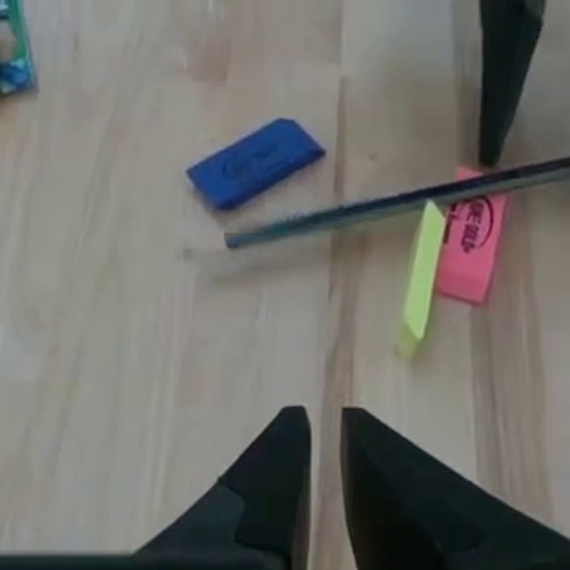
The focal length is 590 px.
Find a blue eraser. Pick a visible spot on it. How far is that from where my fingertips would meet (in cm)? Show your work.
Where the fingertips would meet: pixel (327, 436), depth ≈ 11.0 cm
Blue eraser: pixel (254, 161), depth ≈ 21.3 cm
Ahead = object depth − fingertip depth = 21.3 − 11.0 = 10.3 cm
Right of the fingertips ≈ -1.7 cm
Down from the fingertips ≈ -8.1 cm
Straight-line distance = √(ahead² + right² + down²) = √(10.3² + (-1.7)² + (-8.1)²) = 13.2 cm
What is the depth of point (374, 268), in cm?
19.9
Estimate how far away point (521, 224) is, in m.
0.203
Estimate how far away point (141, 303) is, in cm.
19.8
